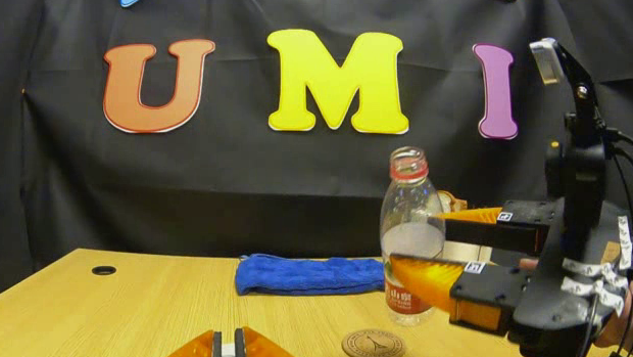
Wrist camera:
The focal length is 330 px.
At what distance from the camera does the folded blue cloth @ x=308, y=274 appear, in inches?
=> 23.8 in
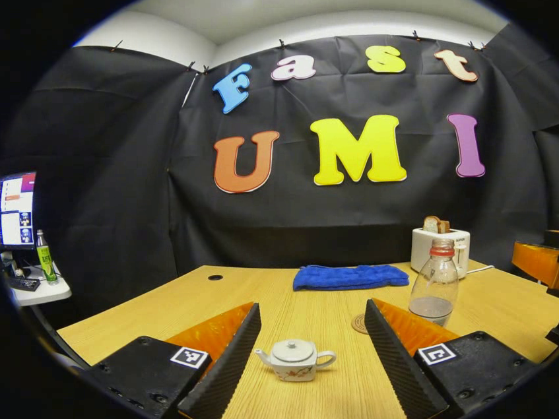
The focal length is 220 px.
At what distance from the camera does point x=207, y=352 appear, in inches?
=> 3.0 in
